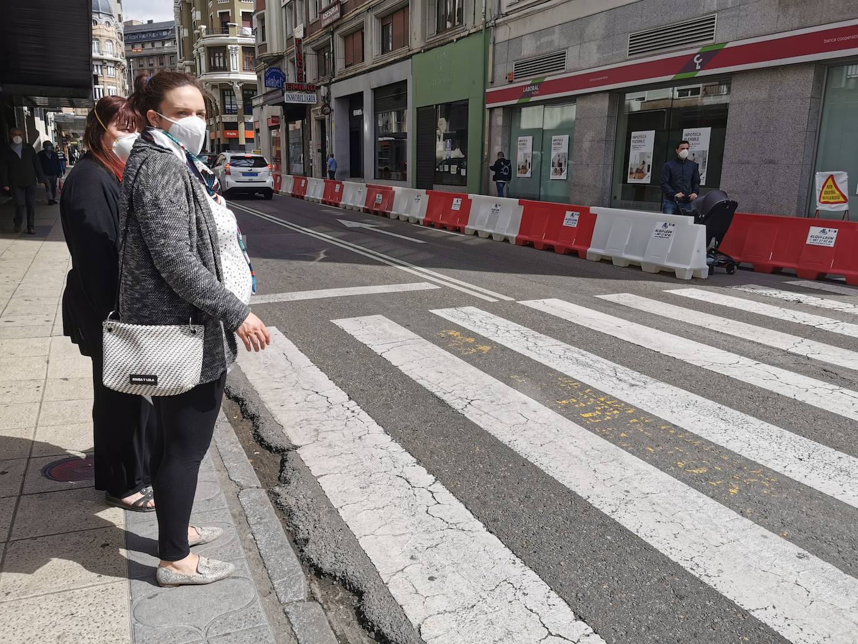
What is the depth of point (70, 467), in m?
3.504
